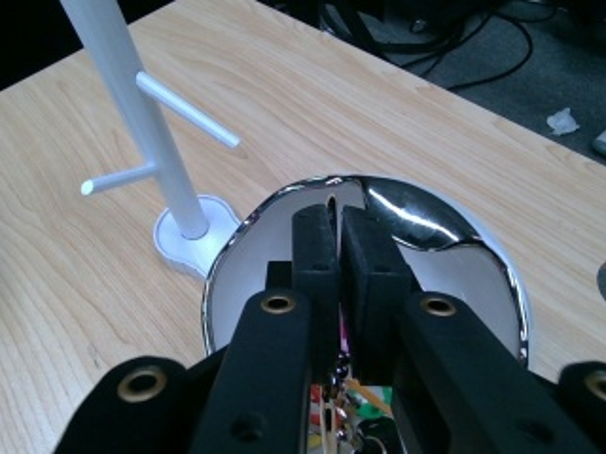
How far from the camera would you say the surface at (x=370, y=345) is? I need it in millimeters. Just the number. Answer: 81
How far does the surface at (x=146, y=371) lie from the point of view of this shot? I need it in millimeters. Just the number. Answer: 61
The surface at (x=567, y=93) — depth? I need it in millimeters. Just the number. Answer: 1270
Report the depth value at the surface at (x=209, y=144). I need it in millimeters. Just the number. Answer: 356
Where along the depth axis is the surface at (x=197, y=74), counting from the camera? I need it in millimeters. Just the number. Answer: 414
